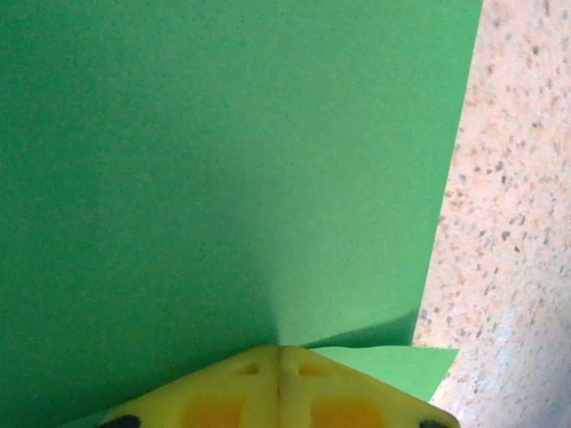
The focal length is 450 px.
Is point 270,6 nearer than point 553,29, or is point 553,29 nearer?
point 270,6

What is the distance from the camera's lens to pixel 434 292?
125 mm

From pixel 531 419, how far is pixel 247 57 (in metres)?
0.225

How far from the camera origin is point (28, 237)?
0.194 ft

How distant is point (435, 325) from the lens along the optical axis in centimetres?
13.1

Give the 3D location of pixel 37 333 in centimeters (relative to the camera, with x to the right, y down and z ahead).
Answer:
(-3.6, 1.7, 6.4)

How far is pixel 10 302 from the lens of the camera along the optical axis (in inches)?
2.36

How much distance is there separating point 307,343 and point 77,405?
4.8 centimetres

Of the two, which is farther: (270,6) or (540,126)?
(540,126)

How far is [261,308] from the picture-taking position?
0.088 metres

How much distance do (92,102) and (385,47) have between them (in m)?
0.058

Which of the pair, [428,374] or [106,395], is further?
[428,374]

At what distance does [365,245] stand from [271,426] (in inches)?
1.93

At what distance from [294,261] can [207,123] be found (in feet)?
0.111

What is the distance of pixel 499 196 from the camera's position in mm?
131

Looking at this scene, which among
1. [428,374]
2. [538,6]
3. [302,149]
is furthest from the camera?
[428,374]

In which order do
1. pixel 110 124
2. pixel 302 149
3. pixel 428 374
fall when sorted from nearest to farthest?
pixel 110 124, pixel 302 149, pixel 428 374

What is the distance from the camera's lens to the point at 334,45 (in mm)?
81

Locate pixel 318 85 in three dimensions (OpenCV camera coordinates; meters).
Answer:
(0.006, -0.024, 0.082)

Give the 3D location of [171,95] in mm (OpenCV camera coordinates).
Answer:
(-17, -18, 66)

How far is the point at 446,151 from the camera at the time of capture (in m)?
0.110

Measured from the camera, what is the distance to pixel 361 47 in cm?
8.5

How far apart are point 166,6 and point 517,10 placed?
0.091m
